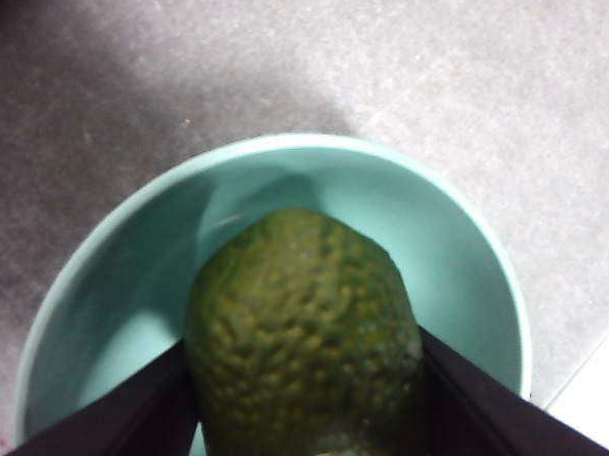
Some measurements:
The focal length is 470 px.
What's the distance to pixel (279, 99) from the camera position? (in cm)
Roughly 15.8 centimeters from the viewpoint.

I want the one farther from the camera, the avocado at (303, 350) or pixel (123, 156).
I think pixel (123, 156).

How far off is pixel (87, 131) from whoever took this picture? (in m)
Approximately 0.142 meters.

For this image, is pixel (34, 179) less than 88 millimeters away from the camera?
no

